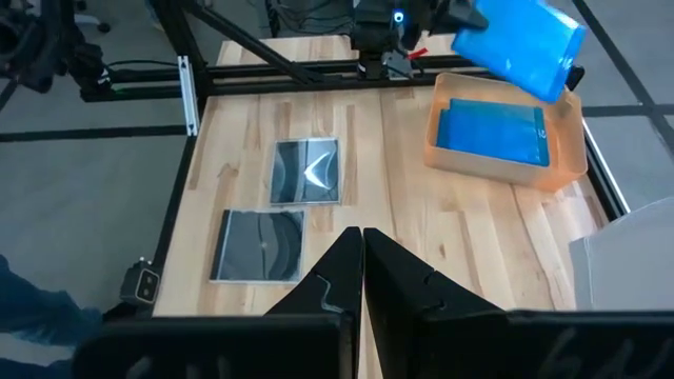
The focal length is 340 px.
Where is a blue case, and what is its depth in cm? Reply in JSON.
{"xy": [490, 130], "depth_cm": 62.2}
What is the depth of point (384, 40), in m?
0.64
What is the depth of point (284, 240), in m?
0.56
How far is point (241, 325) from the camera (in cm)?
3.4
